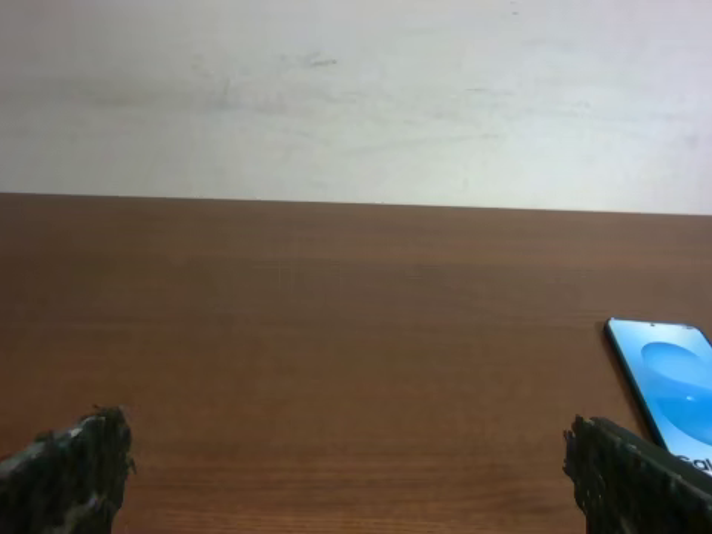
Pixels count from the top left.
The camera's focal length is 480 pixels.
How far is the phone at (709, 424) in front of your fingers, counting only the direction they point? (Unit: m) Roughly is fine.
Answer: 0.17
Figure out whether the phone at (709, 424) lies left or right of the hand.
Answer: right
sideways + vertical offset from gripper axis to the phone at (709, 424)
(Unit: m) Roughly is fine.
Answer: right by 0.23; down by 0.16
